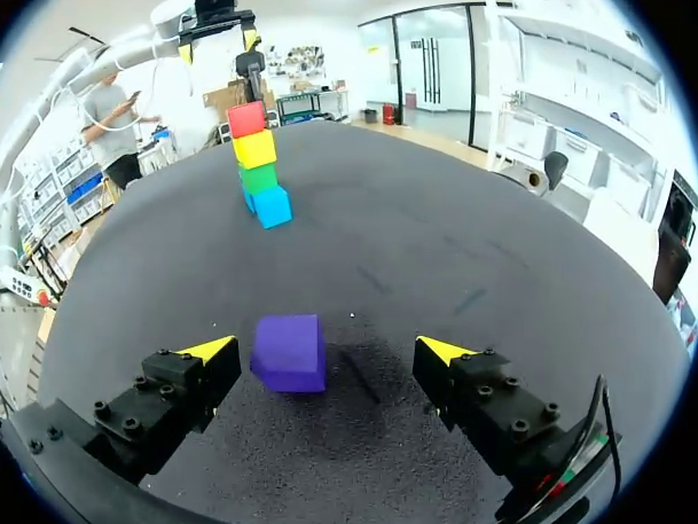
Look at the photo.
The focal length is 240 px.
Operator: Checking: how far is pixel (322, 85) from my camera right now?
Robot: 147.4 in from the camera.
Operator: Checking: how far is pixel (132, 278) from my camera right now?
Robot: 7.0 in from the camera.
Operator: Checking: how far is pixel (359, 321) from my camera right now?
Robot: 5.6 in from the camera.
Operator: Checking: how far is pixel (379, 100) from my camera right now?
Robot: 163.3 in from the camera.
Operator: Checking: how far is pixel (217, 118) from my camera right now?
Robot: 121.6 in from the camera.
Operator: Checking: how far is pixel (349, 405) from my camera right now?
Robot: 4.1 in from the camera.
